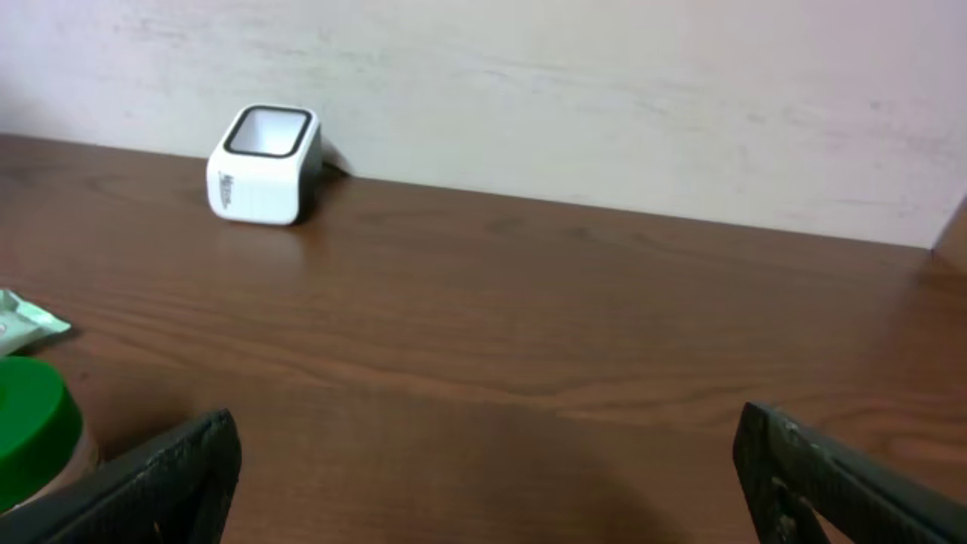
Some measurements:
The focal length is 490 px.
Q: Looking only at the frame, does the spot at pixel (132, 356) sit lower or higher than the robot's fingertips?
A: higher
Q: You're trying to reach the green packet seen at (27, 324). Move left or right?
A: left
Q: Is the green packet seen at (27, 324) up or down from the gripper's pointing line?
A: down
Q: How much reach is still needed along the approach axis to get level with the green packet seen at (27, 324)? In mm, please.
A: approximately 195 millimeters
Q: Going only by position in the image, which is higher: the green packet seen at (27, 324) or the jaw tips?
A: the green packet seen at (27, 324)
